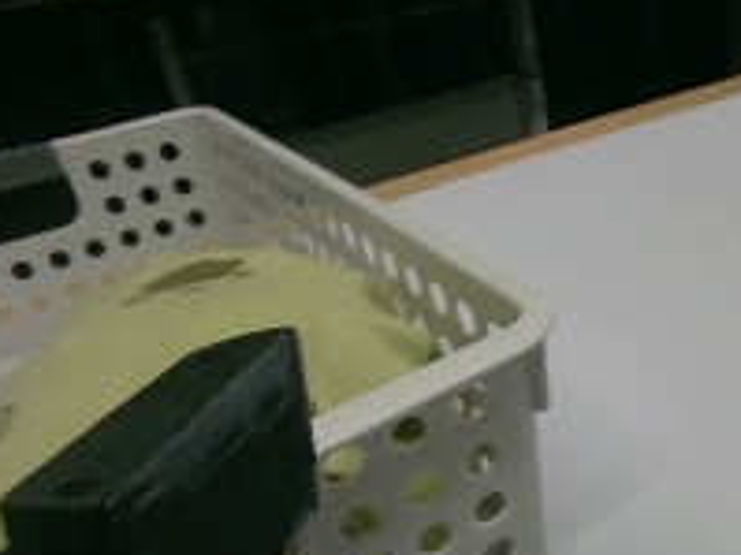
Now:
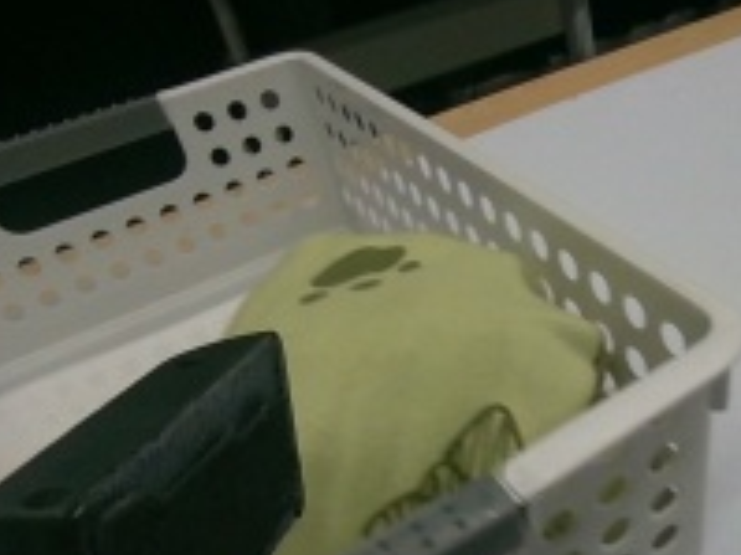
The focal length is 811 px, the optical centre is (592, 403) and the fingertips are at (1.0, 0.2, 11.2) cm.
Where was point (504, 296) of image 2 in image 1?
[331, 298]
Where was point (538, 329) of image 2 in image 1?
[359, 328]
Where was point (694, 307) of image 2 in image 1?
[511, 300]
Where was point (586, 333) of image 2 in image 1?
[415, 337]
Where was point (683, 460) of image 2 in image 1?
[507, 463]
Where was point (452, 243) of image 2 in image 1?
[297, 258]
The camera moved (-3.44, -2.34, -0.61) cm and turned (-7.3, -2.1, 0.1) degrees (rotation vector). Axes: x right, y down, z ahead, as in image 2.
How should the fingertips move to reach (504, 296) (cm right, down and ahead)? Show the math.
Match in image 1: (331, 298)
Lens distortion: small
Corrected for the turn = (331, 298) rotated by (7.3, 2.1, -0.1) degrees = (357, 193)
Parallax in x = 357 − 504 = -147 px
Pixels from centre = 357 − 592 = -235 px
Depth = (focal length × move right − pixels from centre × move ahead) ÷ parallax = (811 × (-3.44) − (-235) × (-0.61)) ÷ (-147) = (-2789.84 − 143.35) ÷ (-147) = -2933.19 ÷ (-147) = 20.0 cm
Right of the camera = (x − centre x) × depth ÷ focal length = (504 − 592) × 20.0 ÷ 811 = -2.2 cm
Down from the camera = (y − centre y) × depth ÷ focal length = (296 − 403) × 20.0 ÷ 811 = -2.6 cm
From the fingertips = (right, down, depth) − fingertips = (-2.2, -2.6, 20.0) − (1.0, 0.2, 11.2) = (-3.2, -2.8, 8.8) cm
Between the fingers? no
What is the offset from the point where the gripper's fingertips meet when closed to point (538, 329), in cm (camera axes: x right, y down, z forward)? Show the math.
Match in image 1: (359, 328)
Lens distortion: small
Corrected for the turn = (359, 328) rotated by (7.3, 2.1, -0.1) degrees = (386, 224)
Parallax in x = 386 − 538 = -152 px
Pixels from centre = 386 − 592 = -206 px
Depth = (focal length × move right − pixels from centre × move ahead) ÷ parallax = (811 × (-3.44) − (-206) × (-0.61)) ÷ (-152) = (-2789.84 − 125.66) ÷ (-152) = -2915.5 ÷ (-152) = 19.2 cm
Right of the camera = (x − centre x) × depth ÷ focal length = (538 − 592) × 19.2 ÷ 811 = -1.3 cm
Down from the camera = (y − centre y) × depth ÷ focal length = (329 − 403) × 19.2 ÷ 811 = -1.8 cm
From the fingertips = (right, down, depth) − fingertips = (-1.3, -1.8, 19.2) − (1.0, 0.2, 11.2) = (-2.3, -2.0, 8.0) cm
Between the fingers? no
